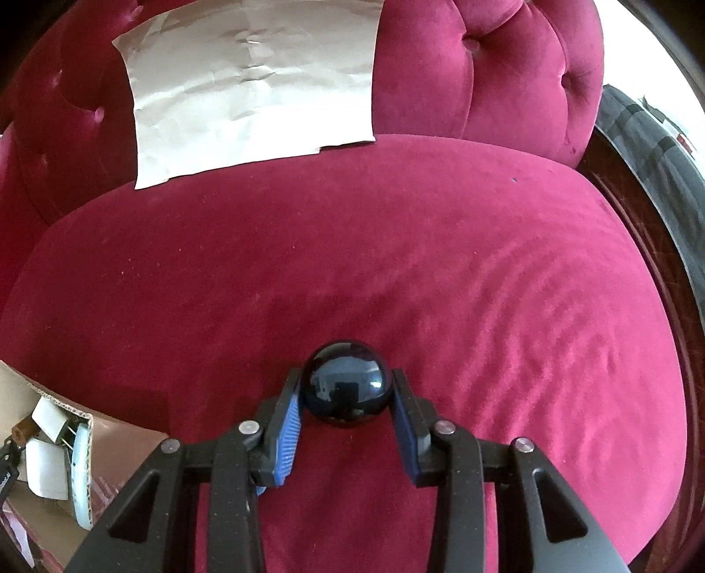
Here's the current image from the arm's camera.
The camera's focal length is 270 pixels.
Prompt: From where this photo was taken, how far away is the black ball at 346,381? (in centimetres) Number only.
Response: 9.9

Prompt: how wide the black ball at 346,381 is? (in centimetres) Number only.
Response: 3.6

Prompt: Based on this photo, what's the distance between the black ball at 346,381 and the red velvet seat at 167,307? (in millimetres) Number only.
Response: 156

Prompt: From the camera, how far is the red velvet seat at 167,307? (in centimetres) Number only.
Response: 17.2

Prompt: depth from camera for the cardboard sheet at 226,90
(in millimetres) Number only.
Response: 218

